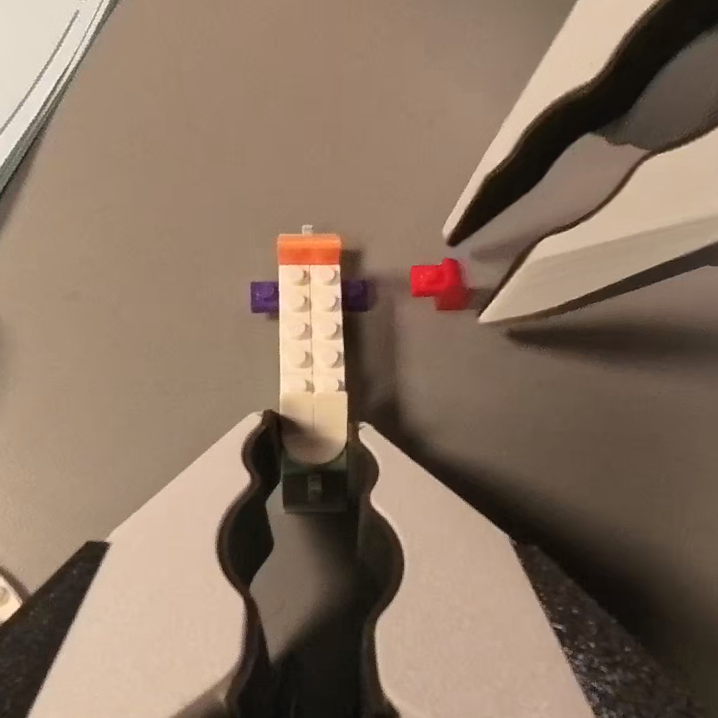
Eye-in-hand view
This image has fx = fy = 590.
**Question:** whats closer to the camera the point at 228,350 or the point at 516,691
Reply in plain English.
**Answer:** The point at 516,691, it seems.

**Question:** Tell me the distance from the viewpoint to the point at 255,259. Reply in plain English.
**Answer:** It's 18.1 centimetres away.

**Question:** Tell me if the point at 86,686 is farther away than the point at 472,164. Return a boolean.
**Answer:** false

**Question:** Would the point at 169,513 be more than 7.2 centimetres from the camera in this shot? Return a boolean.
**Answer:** true

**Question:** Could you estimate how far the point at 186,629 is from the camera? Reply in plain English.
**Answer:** Close to 7.1 centimetres.

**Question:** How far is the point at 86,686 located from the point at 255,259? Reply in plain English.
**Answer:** I get 13.6 centimetres.

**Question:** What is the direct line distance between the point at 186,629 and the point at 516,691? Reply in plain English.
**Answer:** About 4.3 centimetres apart.

